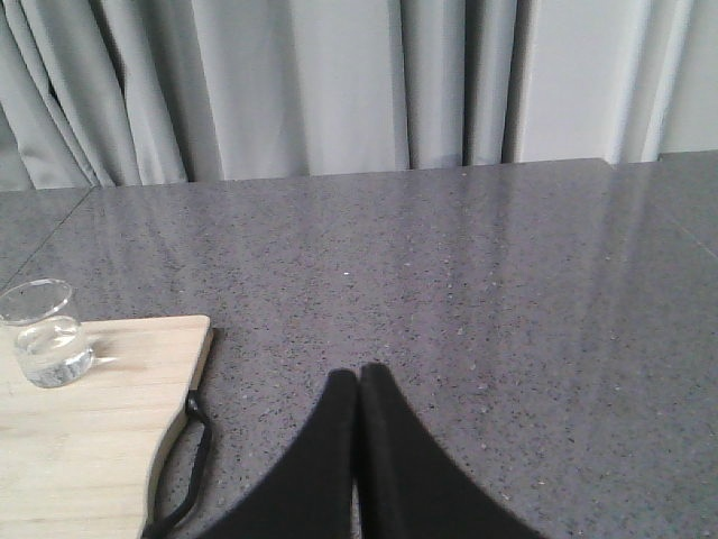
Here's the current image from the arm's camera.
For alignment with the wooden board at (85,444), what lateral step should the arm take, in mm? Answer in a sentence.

In the left-right direction, the wooden board is displaced from the claw by 169 mm left.

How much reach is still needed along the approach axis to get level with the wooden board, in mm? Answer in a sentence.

Moving straight along its axis, the tool tip reaches the level of the wooden board after 184 mm.

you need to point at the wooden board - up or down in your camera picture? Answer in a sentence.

Seen from the hand camera, aiming at the wooden board calls for a shift down.

